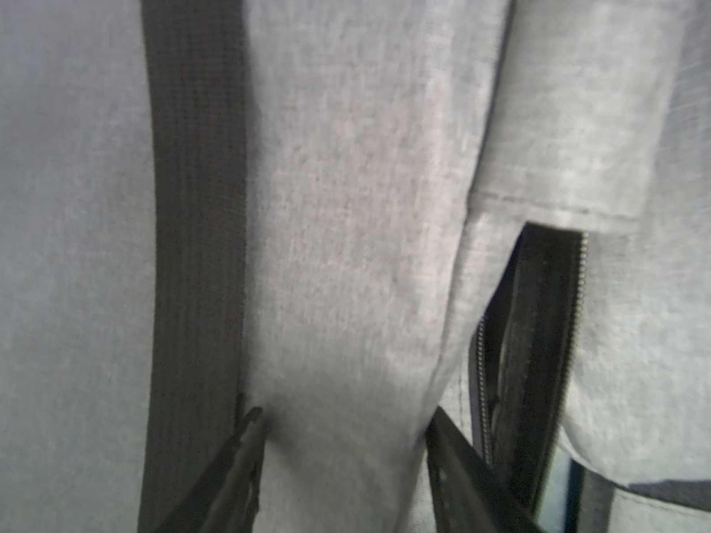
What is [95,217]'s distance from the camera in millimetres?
103

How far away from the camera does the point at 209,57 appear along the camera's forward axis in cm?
7.8

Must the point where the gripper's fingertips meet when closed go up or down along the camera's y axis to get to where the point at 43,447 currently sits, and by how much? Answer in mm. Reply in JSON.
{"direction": "down", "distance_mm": 23}

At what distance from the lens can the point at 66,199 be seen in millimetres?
104

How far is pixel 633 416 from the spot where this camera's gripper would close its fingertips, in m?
0.099

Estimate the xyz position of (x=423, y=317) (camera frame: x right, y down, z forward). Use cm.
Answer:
(1.7, 1.2, 7.8)

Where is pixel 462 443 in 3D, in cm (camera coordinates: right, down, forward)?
(2.8, 4.3, 8.0)

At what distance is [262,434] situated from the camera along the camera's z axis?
0.300 ft

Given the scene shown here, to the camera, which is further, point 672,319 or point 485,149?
point 672,319

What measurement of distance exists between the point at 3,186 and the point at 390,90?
0.480 ft

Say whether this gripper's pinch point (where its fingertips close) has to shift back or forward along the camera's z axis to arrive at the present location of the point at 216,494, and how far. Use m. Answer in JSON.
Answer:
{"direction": "back", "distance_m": 0.033}

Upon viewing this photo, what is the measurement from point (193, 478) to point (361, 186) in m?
0.098

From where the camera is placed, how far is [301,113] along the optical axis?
79mm

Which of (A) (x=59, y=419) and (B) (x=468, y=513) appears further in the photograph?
(A) (x=59, y=419)

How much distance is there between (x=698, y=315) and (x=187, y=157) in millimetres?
162

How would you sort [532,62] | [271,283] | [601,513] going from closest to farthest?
[532,62], [271,283], [601,513]

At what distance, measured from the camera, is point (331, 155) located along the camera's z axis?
80mm

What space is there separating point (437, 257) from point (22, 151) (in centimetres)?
15.0

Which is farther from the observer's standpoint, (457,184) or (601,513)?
(601,513)

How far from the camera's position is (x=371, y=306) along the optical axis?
8.2 cm

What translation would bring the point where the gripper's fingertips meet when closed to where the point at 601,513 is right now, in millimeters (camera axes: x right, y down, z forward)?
(114, 56, 44)

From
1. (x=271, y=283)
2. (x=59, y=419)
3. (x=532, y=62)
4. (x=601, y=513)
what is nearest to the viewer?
(x=532, y=62)

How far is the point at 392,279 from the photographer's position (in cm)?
7.9

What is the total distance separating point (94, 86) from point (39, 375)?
0.108m

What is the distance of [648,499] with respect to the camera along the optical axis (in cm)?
13.8

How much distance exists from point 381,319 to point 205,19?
8.8 centimetres

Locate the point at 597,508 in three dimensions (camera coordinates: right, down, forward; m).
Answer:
(0.110, 0.103, 0.141)
